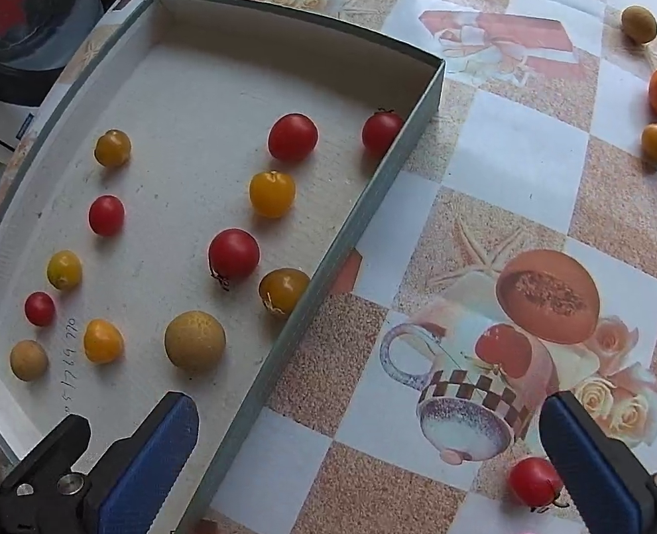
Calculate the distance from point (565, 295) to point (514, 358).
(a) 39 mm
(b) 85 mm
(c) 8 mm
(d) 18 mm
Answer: a
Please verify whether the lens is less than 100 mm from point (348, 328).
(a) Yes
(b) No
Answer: b
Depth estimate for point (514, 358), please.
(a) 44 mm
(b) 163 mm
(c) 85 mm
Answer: b
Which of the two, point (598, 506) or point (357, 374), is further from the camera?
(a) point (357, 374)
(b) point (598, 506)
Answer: a
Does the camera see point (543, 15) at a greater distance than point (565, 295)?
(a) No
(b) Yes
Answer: b
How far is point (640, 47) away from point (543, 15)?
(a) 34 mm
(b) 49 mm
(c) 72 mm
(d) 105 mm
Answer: c
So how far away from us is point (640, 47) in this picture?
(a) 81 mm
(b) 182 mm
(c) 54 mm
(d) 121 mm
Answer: b
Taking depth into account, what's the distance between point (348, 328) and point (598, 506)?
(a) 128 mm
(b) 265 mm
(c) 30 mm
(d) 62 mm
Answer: a
